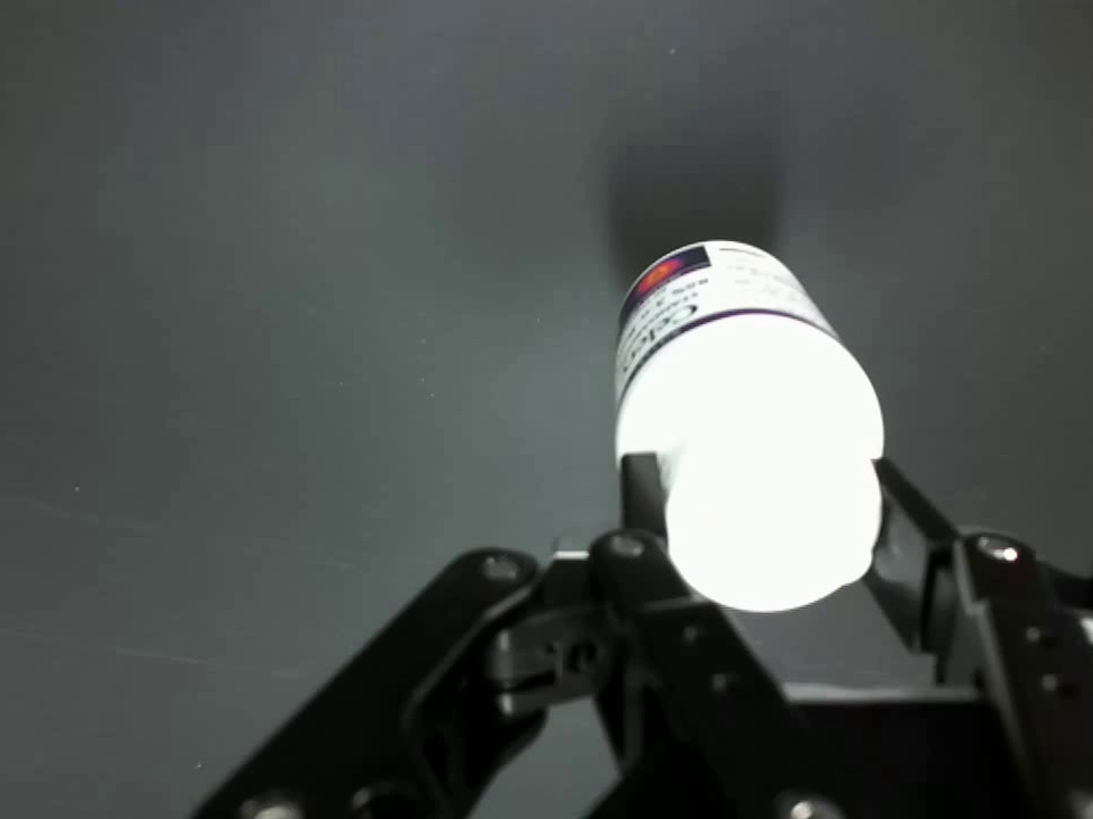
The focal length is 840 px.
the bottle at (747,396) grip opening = 45 millimetres
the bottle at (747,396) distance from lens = 156 millimetres
